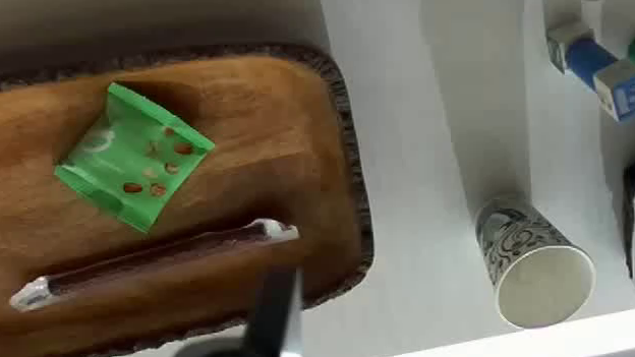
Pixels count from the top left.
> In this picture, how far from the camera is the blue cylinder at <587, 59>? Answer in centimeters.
57.5 cm
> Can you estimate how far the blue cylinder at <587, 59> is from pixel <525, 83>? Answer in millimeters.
77 mm
